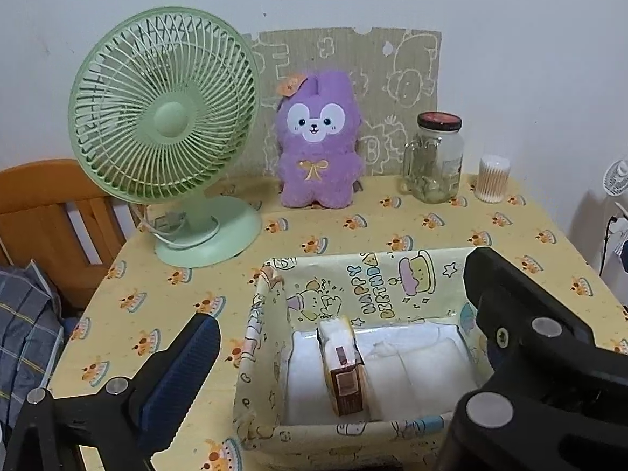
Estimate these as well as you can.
Does reaching the purple plush bunny with the camera take a longer move than reaching the green desk fan?
Yes

If an editor dragged the two together until they overlapped, respecting occlusion by depth, which of the green desk fan or the purple plush bunny would stay fully visible?
The green desk fan

If the wrist camera were aimed at the purple plush bunny, which way should it pan to aim at the green desk fan, right or left?
Left

If the goal is to get the green desk fan farther from the photo's vertical midline, should I tap its right or left side?
Right

Starting at the middle of the photo, does the path to the cotton swab tub at x=493, y=180 head away from or towards the right border?
Towards

